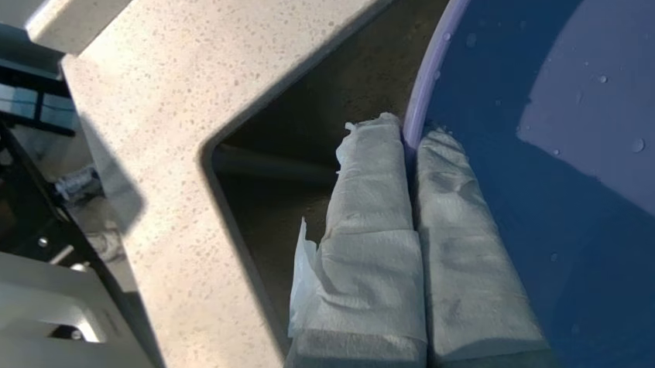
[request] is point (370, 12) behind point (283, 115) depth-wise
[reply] No.
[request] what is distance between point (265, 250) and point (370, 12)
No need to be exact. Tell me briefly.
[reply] Looks like 185 mm.
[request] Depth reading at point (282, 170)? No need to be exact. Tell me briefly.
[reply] Depth: 438 mm.
